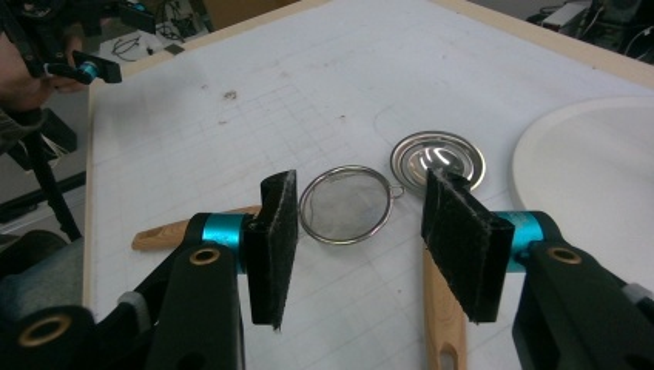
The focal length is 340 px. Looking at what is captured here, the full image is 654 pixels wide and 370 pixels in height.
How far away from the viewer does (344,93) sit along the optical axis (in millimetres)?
375

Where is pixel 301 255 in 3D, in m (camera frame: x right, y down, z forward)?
(-0.018, 0.051, 0.244)

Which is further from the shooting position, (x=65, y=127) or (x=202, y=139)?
(x=65, y=127)

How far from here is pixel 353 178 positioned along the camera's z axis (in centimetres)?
28.6

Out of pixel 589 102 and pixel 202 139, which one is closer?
pixel 589 102

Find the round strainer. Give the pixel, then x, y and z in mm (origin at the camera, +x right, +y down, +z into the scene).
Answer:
(344, 204), at (14, 15, 268)

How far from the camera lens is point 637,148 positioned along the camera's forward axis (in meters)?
0.24

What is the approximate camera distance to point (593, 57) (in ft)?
1.13

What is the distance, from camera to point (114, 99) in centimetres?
46.3

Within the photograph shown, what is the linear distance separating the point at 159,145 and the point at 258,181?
144 millimetres

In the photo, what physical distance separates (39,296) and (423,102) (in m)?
0.45

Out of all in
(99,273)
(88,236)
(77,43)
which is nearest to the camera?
(99,273)

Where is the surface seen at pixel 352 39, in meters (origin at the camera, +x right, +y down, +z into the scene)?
(0.035, -0.202, 0.463)

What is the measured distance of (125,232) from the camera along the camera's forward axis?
0.29 meters

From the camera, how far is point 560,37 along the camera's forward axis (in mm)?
416

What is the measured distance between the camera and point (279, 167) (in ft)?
1.02

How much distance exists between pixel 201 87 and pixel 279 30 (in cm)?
17.0

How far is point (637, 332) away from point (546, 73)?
36.5cm
